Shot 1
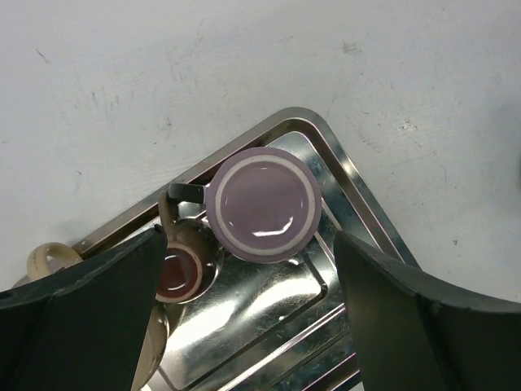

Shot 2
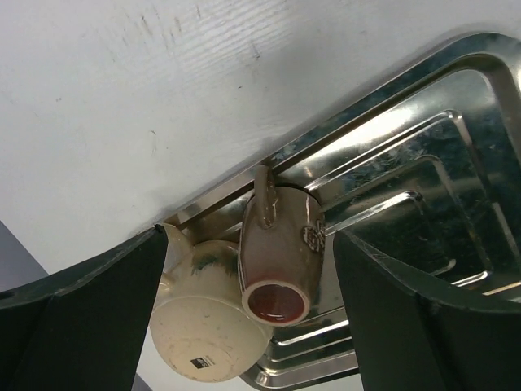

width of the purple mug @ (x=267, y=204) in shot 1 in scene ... 0.081 meters
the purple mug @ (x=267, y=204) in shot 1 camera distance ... 0.223 meters
